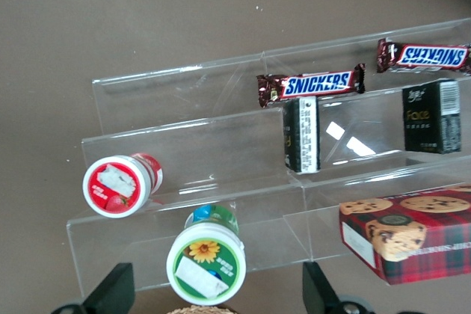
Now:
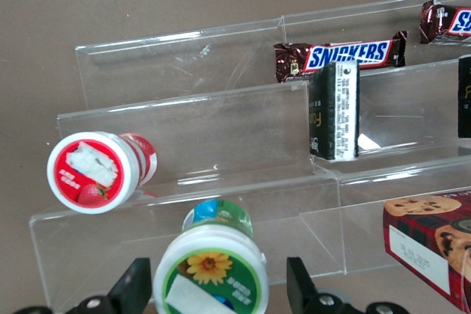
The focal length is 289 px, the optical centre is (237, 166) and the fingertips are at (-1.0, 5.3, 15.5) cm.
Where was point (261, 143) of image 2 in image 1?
[246, 158]
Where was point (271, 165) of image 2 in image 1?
[254, 176]
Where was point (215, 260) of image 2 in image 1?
[208, 246]
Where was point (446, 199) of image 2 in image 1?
[384, 201]
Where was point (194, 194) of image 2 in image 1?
[193, 201]
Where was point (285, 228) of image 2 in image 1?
[264, 226]
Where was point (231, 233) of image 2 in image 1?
[219, 228]
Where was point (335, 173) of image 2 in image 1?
[302, 183]
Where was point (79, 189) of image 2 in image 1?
[107, 199]
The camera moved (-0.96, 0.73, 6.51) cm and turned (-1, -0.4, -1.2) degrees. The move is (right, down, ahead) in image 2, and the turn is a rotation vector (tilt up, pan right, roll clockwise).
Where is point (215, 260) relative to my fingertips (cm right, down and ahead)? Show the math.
In image 1: (208, 246)
Lens distortion: small
With the camera's turn undone = (208, 246) rotated by (1, 0.4, 1.2) degrees = (209, 240)
Disparity in y = 240 - 260 = -20 px
Pixels from centre = 240 - 166 = 74 px
Depth = (focal length * move down - pixels from centre * move ahead) / disparity = (289 * 0.73 - 74 * 6.51) / (-20) = (210.97 - 481.74) / (-20) = -270.77 / (-20) = 13.5 cm
Right of the camera = (x - centre x) * depth / focal length = (215 - 237) * 13.5 / 289 = -1.0 cm
Down from the camera = (y - centre y) * depth / focal length = (260 - 166) * 13.5 / 289 = 4.4 cm
From the fingertips = (right, down, depth) - fingertips = (-1.0, 4.4, 13.5) - (-1.0, 5.3, 15.5) = (0.0, -0.9, -2.0) cm
Between the fingers? maybe
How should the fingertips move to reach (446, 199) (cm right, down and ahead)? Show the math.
In image 1: (384, 201)
Lens distortion: small
With the camera's turn undone = (384, 201) rotated by (1, 0.4, 1.2) degrees = (386, 199)
Disparity in x = 386 - 446 = -60 px
Pixels from centre = 386 - 237 = 149 px
Depth = (focal length * move right - pixels from centre * move ahead) / disparity = (289 * (-0.96) - 149 * 6.51) / (-60) = (-277.44 - 969.99) / (-60) = -1247.43 / (-60) = 20.8 cm
Right of the camera ~ 15.2 cm
Down from the camera ~ 2.4 cm
From the fingertips = (right, down, depth) - fingertips = (15.2, 2.4, 20.8) - (-1.0, 5.3, 15.5) = (16.2, -2.9, 5.3) cm
Between the fingers? no
